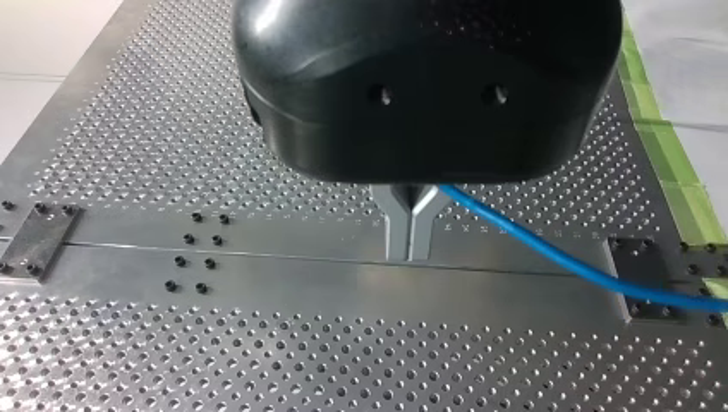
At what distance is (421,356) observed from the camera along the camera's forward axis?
18.70 inches

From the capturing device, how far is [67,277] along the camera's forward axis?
1.715ft

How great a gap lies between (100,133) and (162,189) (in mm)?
142

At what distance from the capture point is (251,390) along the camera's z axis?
45.1cm

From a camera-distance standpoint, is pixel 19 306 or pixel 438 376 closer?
pixel 438 376

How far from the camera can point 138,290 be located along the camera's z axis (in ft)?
1.687

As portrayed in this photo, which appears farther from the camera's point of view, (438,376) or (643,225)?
(643,225)

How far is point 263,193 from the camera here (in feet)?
1.981

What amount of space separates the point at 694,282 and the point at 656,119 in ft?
0.884

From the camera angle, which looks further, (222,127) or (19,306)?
(222,127)

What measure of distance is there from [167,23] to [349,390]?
67.8 cm

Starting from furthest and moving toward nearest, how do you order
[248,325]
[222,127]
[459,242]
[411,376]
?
1. [222,127]
2. [459,242]
3. [248,325]
4. [411,376]

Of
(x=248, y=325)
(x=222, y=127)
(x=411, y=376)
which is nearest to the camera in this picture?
(x=411, y=376)

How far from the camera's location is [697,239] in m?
0.571

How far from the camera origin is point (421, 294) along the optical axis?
51.8 cm

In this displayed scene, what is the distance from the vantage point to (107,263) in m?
0.534

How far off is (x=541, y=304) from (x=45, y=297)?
483 millimetres

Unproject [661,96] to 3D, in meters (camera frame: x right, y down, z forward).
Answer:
(0.414, -0.178, 0.742)

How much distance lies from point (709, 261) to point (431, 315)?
1.004 feet

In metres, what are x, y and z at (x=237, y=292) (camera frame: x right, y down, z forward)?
(-0.130, 0.069, 0.515)

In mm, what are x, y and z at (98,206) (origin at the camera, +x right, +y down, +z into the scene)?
(-302, -17, 584)

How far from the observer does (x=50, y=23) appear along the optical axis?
3.119ft

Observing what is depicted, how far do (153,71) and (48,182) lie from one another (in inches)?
9.24
